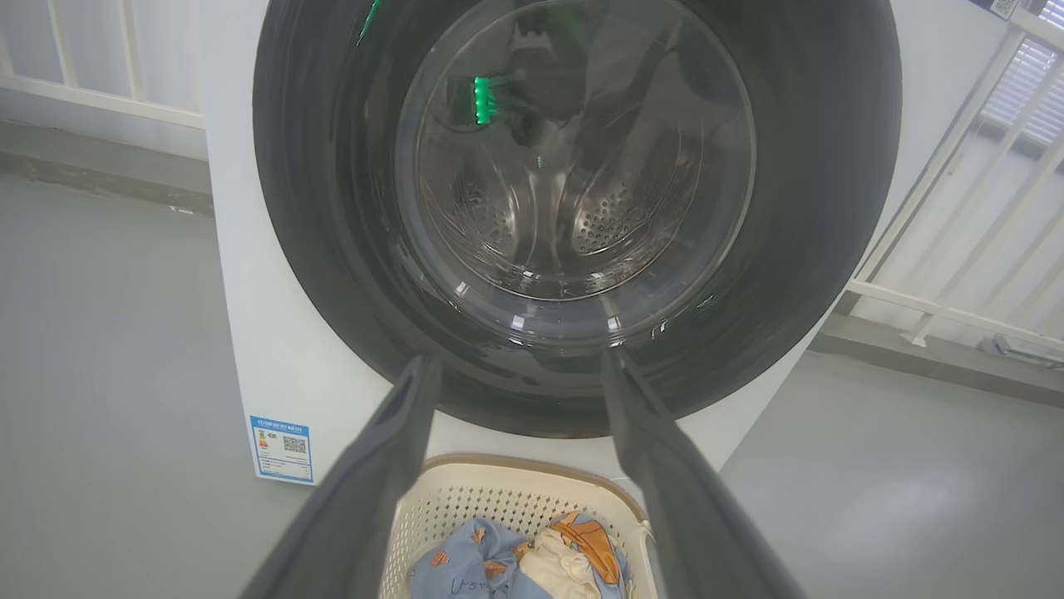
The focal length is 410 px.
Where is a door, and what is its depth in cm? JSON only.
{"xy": [831, 207], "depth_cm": 30.0}
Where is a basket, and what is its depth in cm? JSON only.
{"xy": [499, 491], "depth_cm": 49.0}
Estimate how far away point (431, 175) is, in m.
0.346
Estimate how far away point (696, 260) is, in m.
0.369
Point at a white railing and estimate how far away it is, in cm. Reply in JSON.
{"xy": [956, 308], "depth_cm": 121.3}
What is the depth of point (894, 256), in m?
1.209
